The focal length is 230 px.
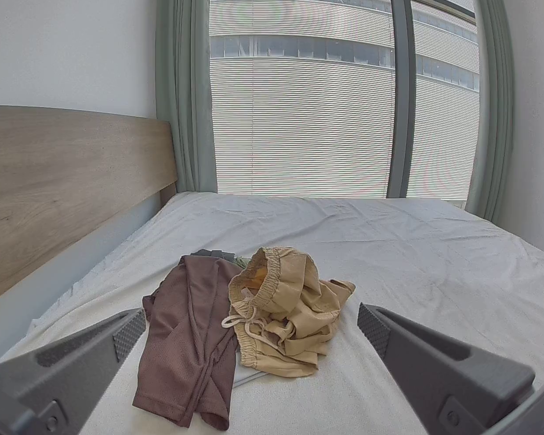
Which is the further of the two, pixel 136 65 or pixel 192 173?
pixel 192 173

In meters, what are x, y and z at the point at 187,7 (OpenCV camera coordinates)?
(-0.483, -1.273, 0.980)

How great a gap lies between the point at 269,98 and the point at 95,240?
4.300 feet

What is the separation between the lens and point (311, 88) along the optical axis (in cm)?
140.4

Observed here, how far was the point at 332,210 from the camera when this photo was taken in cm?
124.0

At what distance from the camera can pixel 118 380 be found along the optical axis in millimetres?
283

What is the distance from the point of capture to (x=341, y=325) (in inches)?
19.07

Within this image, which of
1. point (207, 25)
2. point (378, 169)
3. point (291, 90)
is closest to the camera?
point (207, 25)

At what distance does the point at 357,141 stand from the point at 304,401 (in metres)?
1.597

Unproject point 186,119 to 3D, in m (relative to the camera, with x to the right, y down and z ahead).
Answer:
(-0.519, -0.600, 1.248)

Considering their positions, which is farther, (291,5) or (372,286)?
(291,5)

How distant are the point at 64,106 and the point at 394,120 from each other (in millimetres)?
1920

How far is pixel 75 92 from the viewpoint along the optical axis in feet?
1.703

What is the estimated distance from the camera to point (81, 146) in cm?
53.0

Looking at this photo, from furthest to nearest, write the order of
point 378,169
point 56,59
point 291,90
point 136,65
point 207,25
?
point 378,169
point 291,90
point 207,25
point 136,65
point 56,59

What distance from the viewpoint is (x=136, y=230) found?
35.50 inches

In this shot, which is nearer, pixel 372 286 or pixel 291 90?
pixel 372 286

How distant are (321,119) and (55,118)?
147.3 centimetres

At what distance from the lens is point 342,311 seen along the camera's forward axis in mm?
526

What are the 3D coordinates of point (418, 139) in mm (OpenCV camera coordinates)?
(1096, -550, 1485)

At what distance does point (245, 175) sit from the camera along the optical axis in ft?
5.069

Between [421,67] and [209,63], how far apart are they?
151.9 cm

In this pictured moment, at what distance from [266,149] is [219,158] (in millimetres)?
332
